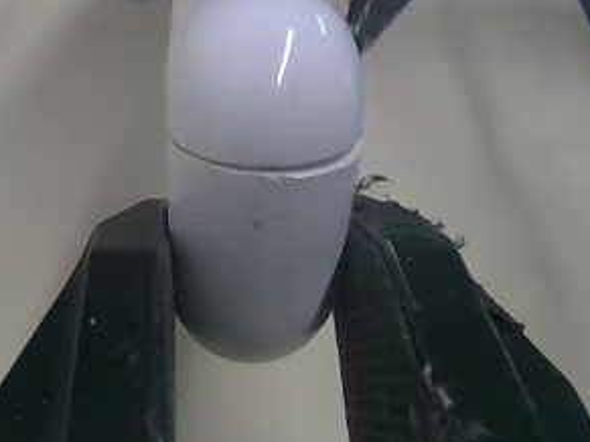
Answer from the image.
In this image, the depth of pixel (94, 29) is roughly 250 millimetres.
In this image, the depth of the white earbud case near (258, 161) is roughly 73 millimetres.
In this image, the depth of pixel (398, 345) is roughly 71 millimetres.
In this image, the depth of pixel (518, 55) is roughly 311 millimetres.
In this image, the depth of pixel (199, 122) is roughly 73 millimetres.
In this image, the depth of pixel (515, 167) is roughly 244 millimetres.
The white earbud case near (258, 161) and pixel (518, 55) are 260 millimetres apart.
